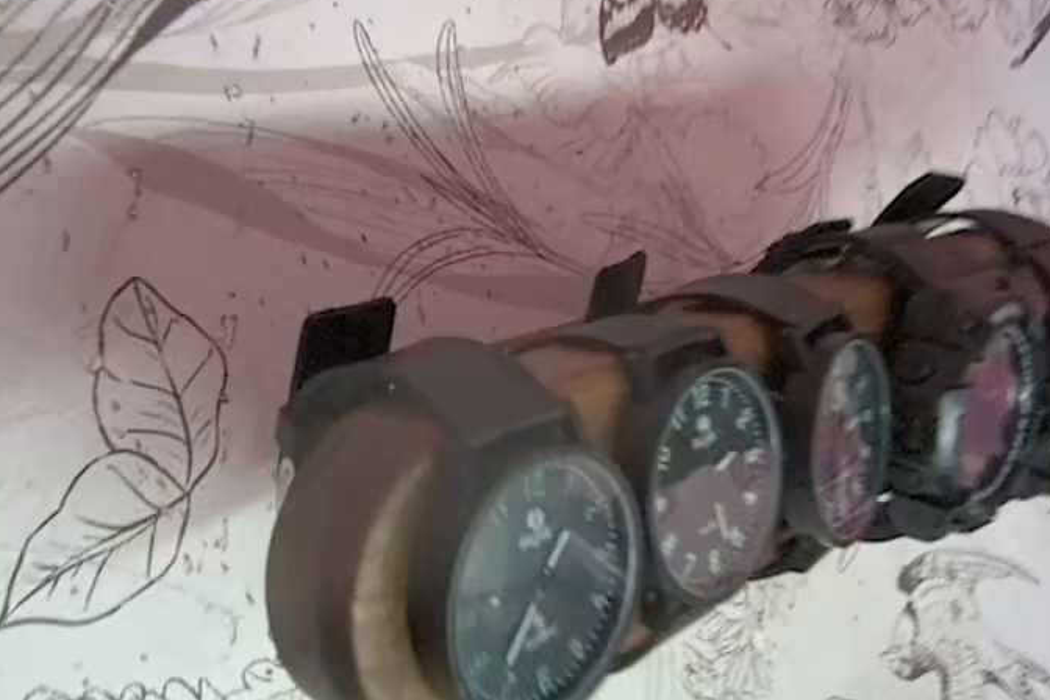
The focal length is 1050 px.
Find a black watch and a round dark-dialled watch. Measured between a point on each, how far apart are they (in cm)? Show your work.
Black watch: at (521, 592), depth ≈ 15.4 cm
Round dark-dialled watch: at (833, 377), depth ≈ 20.4 cm
Offset in the image plane ≈ 6.6 cm
Depth offset = 20.4 − 15.4 = 5.0 cm
Straight-line distance = √(offset in the image plane² + depth offset²) = √(6.6² + 5.0²) = 8.3 cm
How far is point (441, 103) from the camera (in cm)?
28.0
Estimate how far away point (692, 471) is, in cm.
18.2
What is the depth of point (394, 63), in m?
0.272
